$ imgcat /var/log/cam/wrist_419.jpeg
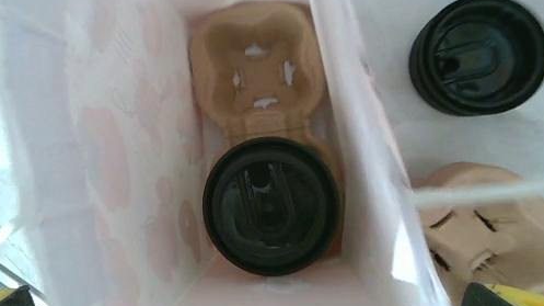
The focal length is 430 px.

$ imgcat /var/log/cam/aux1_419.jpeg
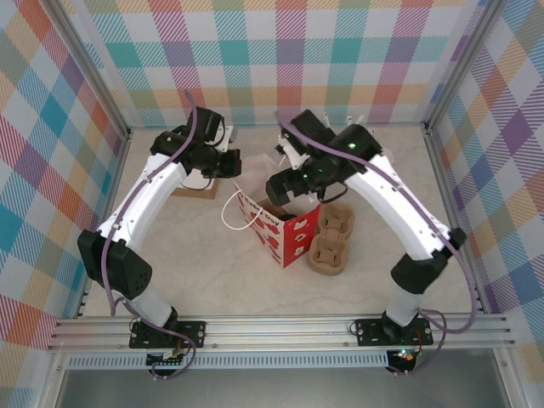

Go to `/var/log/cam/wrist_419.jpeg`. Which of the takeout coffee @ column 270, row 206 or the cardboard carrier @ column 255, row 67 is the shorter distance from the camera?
the takeout coffee
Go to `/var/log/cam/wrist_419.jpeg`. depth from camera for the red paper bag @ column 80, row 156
Maybe 19.0 cm.
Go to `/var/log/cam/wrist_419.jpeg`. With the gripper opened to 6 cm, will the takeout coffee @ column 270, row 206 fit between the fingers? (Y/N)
N.
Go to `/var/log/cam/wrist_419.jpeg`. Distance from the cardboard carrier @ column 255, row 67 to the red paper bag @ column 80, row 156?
Roughly 23.1 cm.
